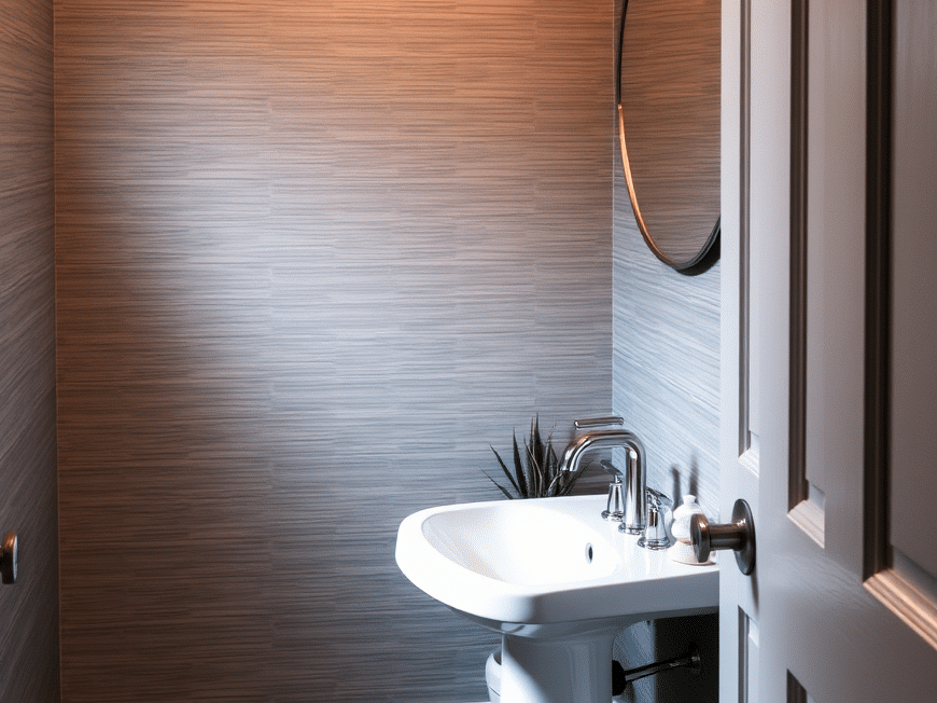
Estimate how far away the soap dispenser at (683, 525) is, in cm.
201.6
